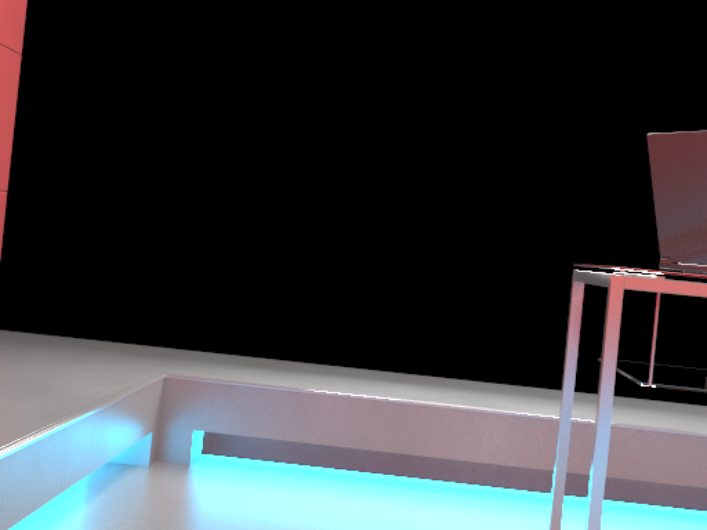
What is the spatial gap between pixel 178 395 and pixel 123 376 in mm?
195

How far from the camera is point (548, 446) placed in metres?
3.52

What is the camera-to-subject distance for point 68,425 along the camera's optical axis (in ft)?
8.43

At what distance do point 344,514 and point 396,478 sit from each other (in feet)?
1.92

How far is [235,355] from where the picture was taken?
437cm

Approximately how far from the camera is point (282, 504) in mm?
3166

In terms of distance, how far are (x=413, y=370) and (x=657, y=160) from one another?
75.5 inches

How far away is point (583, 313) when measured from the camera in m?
4.30

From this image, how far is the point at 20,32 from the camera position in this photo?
14.3 feet

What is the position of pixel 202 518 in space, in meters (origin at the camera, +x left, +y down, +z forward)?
(0.36, 0.60, 2.92)

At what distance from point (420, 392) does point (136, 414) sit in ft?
3.17

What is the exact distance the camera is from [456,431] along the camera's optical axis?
3530 mm

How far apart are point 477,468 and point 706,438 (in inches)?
26.6

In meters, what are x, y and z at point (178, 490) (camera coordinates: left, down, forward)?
(0.46, 0.59, 3.20)

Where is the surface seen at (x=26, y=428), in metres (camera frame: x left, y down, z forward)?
(0.66, 0.33, 2.45)

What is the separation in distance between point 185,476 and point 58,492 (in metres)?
0.85

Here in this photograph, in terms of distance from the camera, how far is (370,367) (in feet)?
14.2

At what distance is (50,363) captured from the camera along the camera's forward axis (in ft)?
11.7
